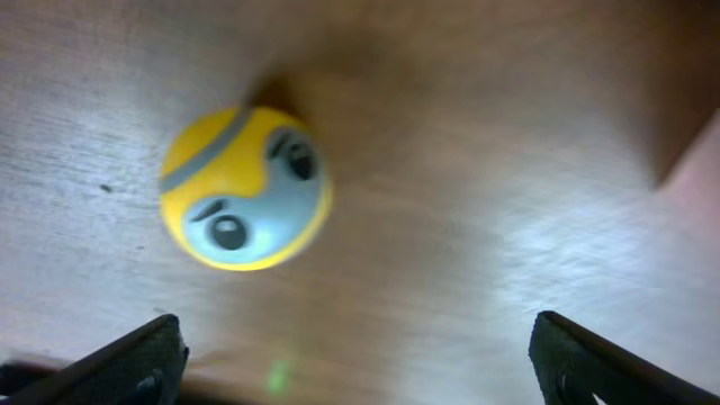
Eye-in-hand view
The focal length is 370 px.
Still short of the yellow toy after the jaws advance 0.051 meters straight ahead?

no

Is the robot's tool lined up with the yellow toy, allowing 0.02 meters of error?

no

